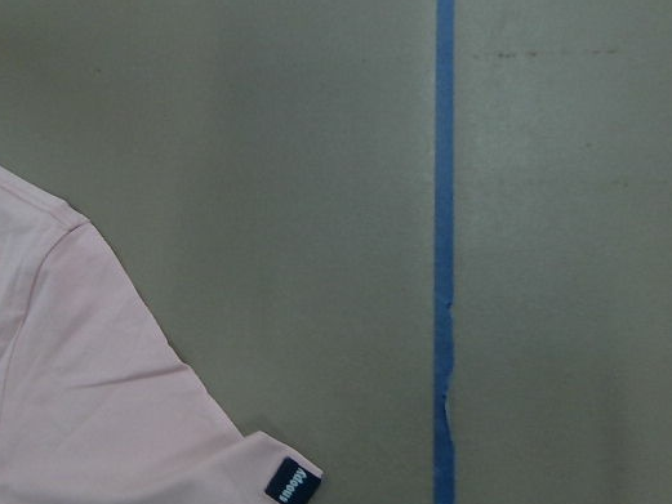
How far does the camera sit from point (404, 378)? 29.9 centimeters.
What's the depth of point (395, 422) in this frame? 29.3 centimeters.
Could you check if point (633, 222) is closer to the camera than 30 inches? Yes.
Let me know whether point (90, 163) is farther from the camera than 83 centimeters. No.
